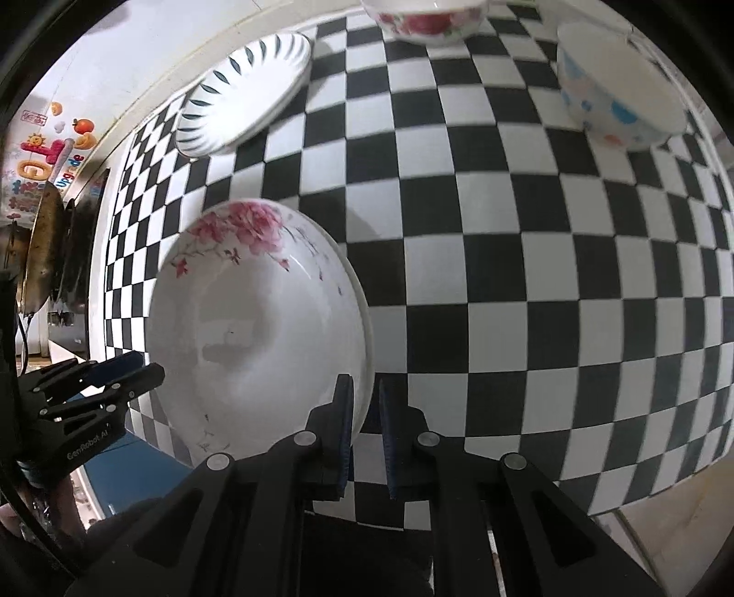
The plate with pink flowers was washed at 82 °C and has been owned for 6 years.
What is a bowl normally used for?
Holding food such as soup or rice
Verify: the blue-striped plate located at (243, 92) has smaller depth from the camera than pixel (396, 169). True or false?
False.
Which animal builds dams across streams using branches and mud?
The beaver
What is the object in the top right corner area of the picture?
It is a white bowl with coloured dots on its side.
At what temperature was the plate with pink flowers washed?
It was washed at 82 °C.
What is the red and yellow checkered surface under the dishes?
The checkered surface is black and white, not red and yellow.
